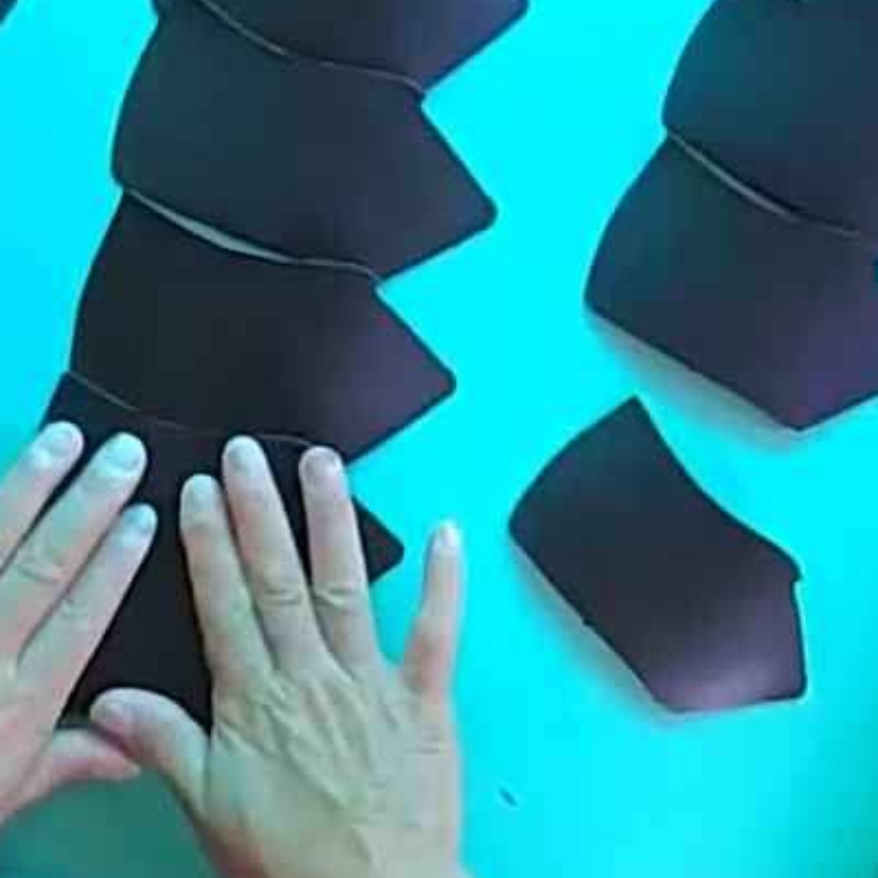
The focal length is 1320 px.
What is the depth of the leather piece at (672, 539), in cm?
49.8
